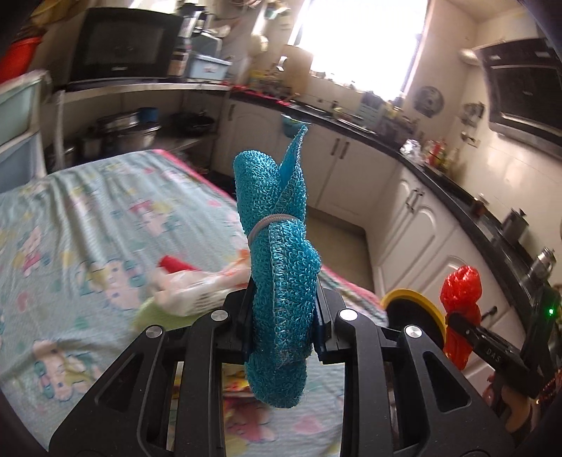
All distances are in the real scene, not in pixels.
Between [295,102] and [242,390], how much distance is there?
5.900ft

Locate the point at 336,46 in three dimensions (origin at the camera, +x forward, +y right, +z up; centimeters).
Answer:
(143.7, 51.1, 161.9)

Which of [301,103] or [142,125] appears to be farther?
[301,103]

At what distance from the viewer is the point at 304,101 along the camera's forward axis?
1.71 m

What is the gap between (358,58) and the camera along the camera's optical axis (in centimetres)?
145.3

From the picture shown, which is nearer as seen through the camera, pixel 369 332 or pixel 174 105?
pixel 369 332

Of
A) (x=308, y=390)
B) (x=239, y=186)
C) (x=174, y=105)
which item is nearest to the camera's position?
(x=239, y=186)

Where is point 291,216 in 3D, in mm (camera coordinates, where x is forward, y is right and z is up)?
(94, 5, 3)

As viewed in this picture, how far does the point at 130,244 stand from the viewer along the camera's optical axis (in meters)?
0.29

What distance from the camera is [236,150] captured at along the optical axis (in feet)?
4.93

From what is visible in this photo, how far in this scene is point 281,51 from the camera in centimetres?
146.4

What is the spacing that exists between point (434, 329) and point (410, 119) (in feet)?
5.82

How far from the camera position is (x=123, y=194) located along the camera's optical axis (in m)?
0.38

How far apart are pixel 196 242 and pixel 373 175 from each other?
4.396 feet

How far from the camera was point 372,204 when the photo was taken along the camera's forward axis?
1477mm

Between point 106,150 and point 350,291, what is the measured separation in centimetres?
108.4

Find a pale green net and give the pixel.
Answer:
[158,313]

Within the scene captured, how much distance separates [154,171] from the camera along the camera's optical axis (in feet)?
1.58

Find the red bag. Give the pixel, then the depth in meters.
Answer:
(460,298), 0.182 meters
